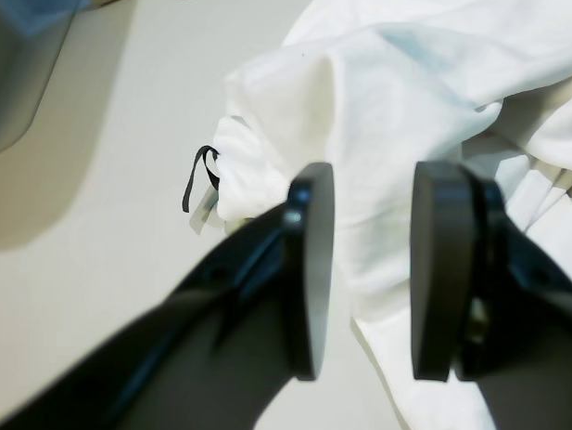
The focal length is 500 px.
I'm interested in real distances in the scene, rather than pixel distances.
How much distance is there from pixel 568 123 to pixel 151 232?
289mm

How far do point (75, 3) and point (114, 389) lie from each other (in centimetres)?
76.3

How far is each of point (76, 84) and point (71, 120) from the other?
64 millimetres

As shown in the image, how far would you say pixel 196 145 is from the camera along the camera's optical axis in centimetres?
43.4

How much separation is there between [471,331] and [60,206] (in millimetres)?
425

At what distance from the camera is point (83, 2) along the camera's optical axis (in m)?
0.713

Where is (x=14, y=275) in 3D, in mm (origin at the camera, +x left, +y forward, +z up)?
(197, 425, -46)

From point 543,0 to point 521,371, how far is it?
0.276 metres

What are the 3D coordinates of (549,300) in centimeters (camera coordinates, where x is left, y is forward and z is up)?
(-3.9, 6.9, -1.3)

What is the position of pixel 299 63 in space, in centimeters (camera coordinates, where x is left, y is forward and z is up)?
(-0.8, 25.0, 7.3)

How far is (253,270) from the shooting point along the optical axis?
0.087 m

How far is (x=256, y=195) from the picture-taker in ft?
1.061

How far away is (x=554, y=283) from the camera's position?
75 mm

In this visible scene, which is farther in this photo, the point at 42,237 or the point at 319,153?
the point at 42,237

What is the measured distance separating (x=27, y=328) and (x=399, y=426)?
10.82 inches

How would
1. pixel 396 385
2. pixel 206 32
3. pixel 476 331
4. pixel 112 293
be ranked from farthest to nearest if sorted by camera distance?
pixel 206 32 > pixel 112 293 > pixel 396 385 > pixel 476 331

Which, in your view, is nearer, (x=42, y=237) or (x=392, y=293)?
(x=392, y=293)

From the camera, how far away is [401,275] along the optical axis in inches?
8.95

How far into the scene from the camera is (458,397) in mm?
201

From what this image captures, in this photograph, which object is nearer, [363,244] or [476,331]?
[476,331]

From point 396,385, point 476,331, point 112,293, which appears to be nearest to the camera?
point 476,331

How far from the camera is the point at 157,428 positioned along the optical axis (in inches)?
2.50

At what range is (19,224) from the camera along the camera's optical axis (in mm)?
464
